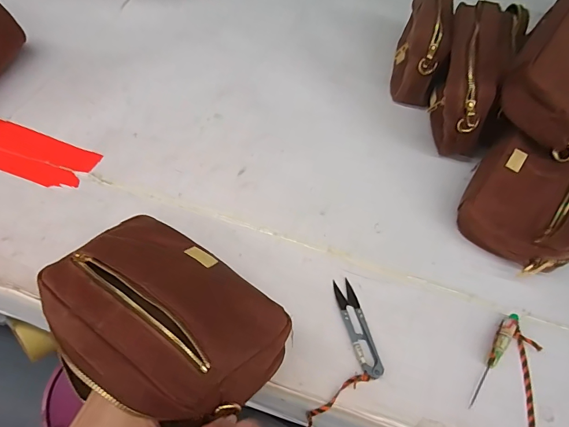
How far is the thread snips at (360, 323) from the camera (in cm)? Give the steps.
Edges: (334, 280), (371, 379)
Real size ≈ 10.3 cm
Size in pixels = sqrt((371 - 334)^2 + (379 - 280)^2) = 106 px
Focal length ≈ 380 px
Depth = focal length * real size / size in pixels = 380 * 10.3 / 106 = 36.9 cm
